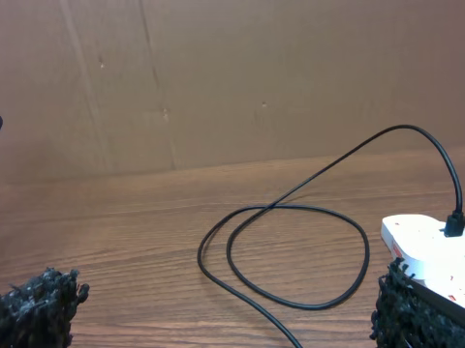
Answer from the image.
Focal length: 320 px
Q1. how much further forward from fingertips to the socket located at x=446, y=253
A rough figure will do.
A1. around 15 cm

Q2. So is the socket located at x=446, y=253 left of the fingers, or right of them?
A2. right

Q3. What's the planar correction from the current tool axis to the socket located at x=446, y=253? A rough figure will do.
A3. right 19 cm / down 11 cm

